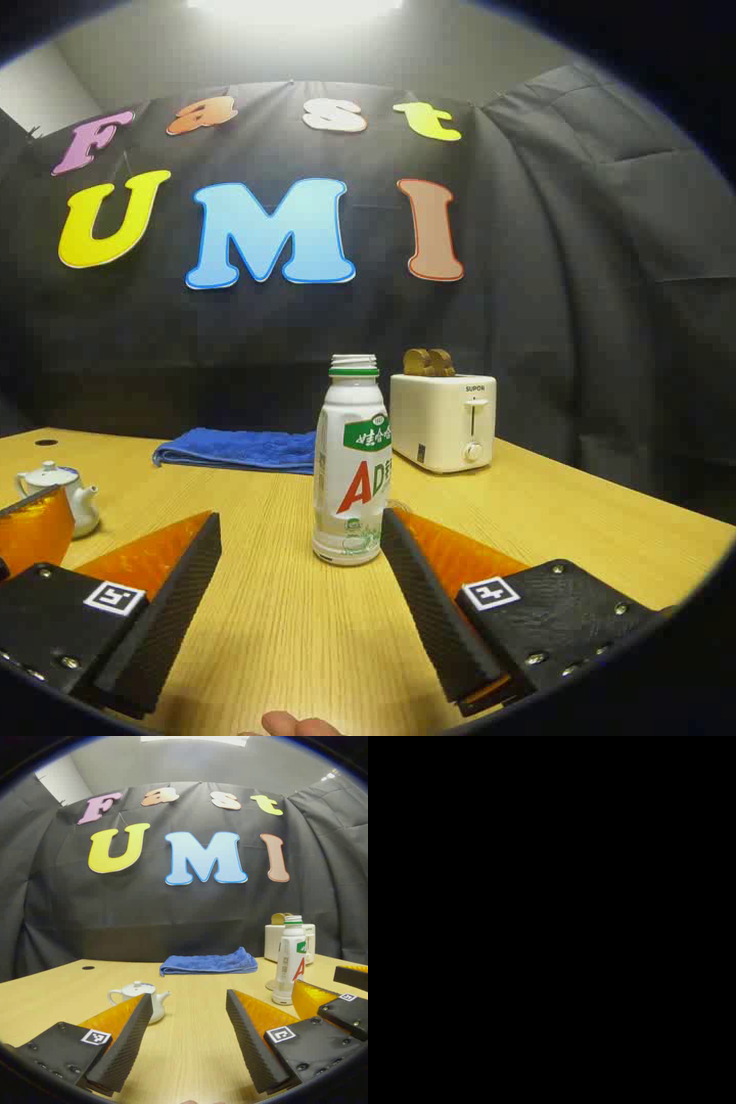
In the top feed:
The z-distance from the camera to the blue towel located at (239,449) is 476 mm.
The camera is separated from the toaster located at (445,420) by 464 mm.
In terms of distance to the camera, between the spot at pixel (257,237) and the spot at pixel (453,219) the larger belongs to the spot at pixel (453,219).
The estimated depth of the spot at pixel (376,498) from the camera is 233 mm.
Of the spot at pixel (291,529) and the spot at pixel (251,430), the more remote from the camera is the spot at pixel (251,430).
The depth of the spot at pixel (474,396) is 466 mm.
